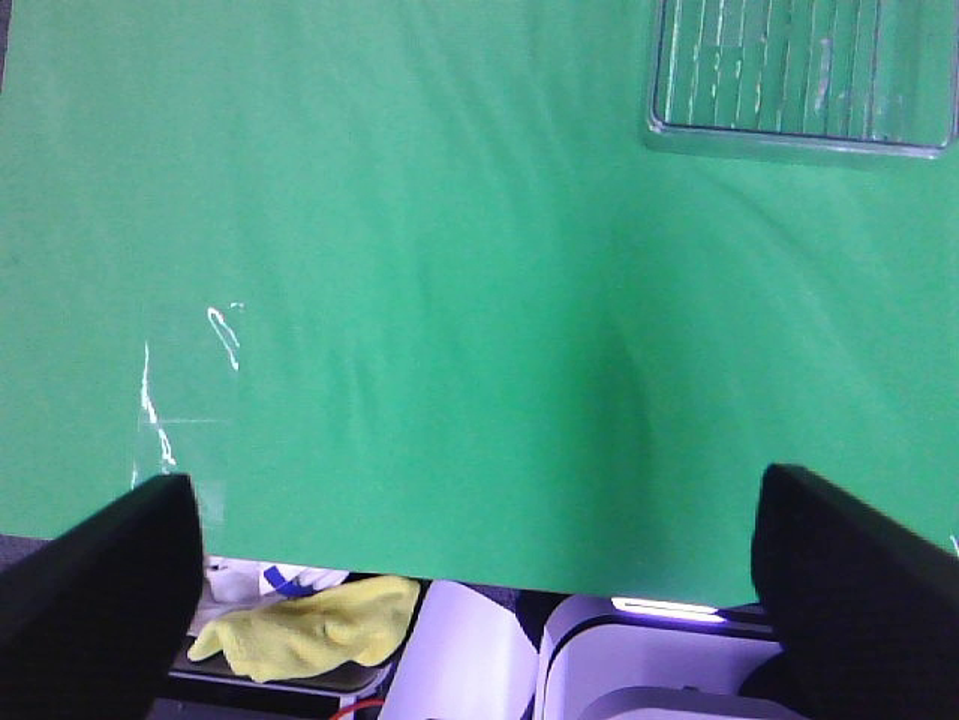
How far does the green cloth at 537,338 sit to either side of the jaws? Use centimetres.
right: 3.4 cm

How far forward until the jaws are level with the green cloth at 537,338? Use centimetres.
24.2 cm

